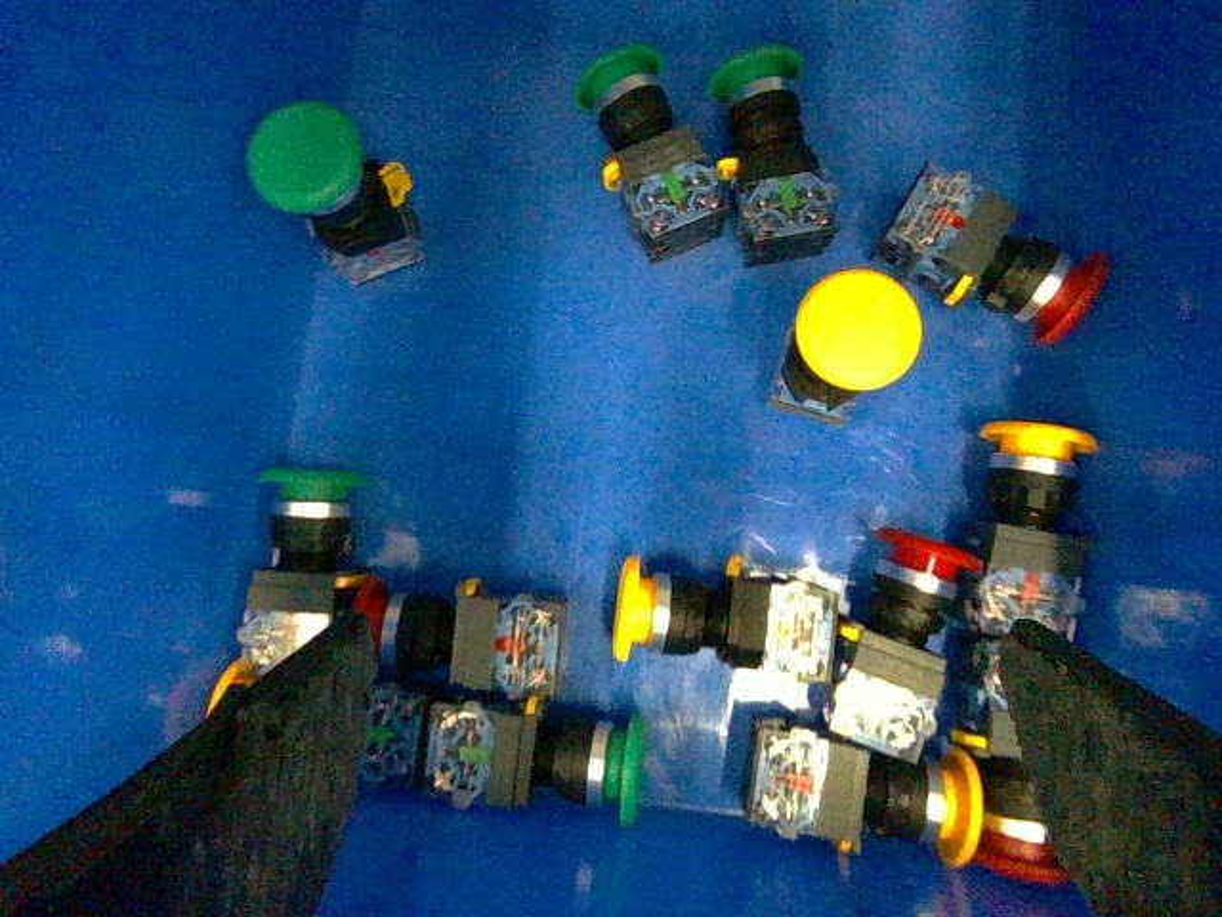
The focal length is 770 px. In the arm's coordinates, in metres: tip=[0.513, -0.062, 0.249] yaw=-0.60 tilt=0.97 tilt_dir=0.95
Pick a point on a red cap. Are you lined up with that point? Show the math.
Red cap: at (1074, 295)
Spot straight below the gripper: (609, 753)
Gap right in the picture: about 0.158 m
Gap up in the picture: about 0.149 m
Picture right, in the arm's axes = (cos(yaw), sin(yaw)) = (cos(-0.60), sin(-0.60)) = (0.825, -0.565)
Picture up, in the arm's axes = (-sin(yaw), cos(yaw)) = (0.565, 0.825)
Move = gap right * picture right + gap up * picture up = 0.158 * (0.825, -0.565) + 0.149 * (0.565, 0.825) = (0.215, 0.034) m
Goal = tip + move = (0.513, -0.062) + (0.215, 0.034) = (0.728, -0.028) m
Length of the move = sqrt(0.215^2 + 0.034^2) = 0.218 m
Lined up (within 0.02 m)? 0.218 >= 0.02, so no
